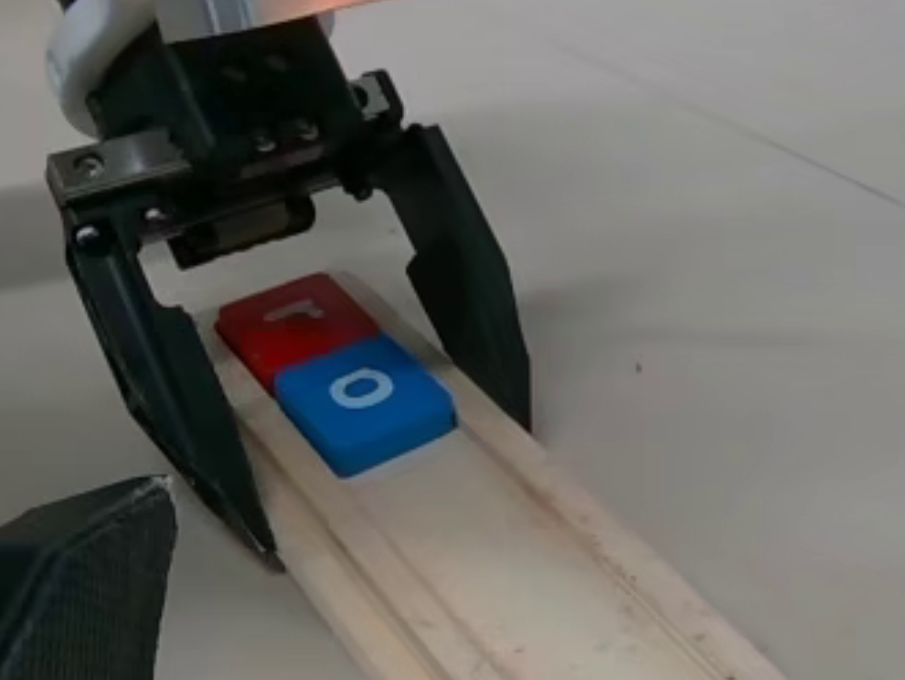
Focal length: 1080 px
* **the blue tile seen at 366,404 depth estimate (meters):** 0.250
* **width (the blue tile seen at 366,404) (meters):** 0.034
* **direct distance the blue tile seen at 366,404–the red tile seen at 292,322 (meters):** 0.040
